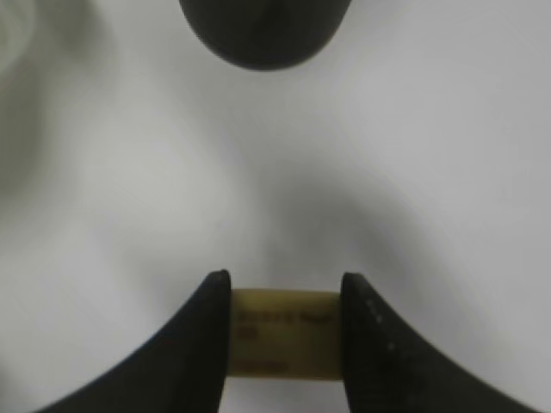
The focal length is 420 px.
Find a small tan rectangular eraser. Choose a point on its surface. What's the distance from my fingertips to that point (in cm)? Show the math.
Where the fingertips would meet: pixel (285, 315), depth ≈ 12.0 cm
Small tan rectangular eraser: pixel (286, 334), depth ≈ 10.9 cm
Ahead = object depth - fingertip depth = 10.9 - 12.0 = -1.1 cm
Right of the fingertips ≈ 0.0 cm
Down from the fingertips ≈ 0.2 cm
Straight-line distance = √(ahead² + right² + down²) = √((-1.1)² + 0.0² + 0.2²) = 1.1 cm
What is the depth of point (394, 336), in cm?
8.4
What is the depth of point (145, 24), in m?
0.18
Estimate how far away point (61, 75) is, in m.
0.17
